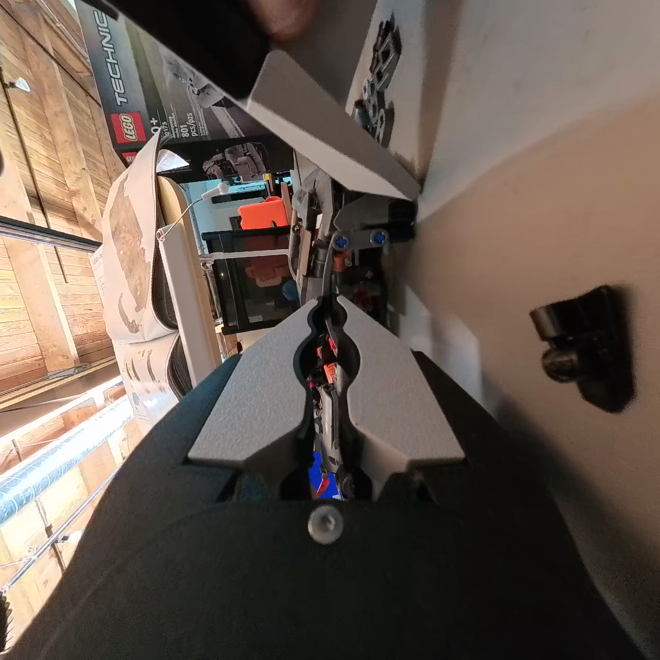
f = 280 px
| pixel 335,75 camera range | 81 mm |
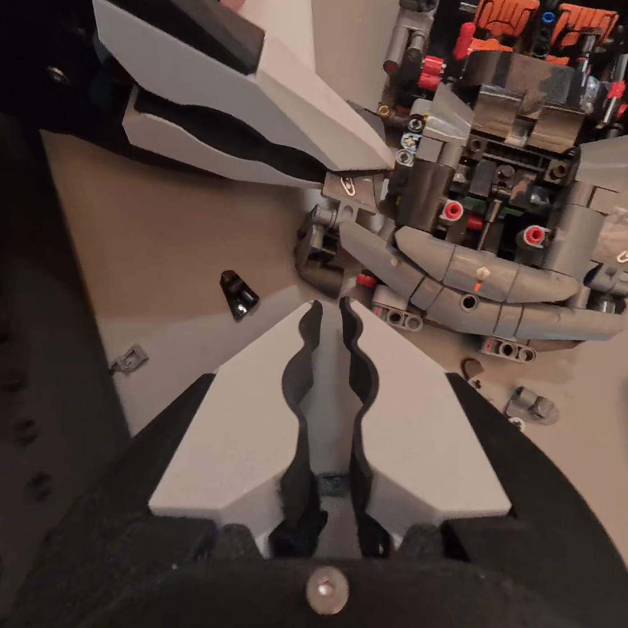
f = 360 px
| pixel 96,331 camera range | 171 mm |
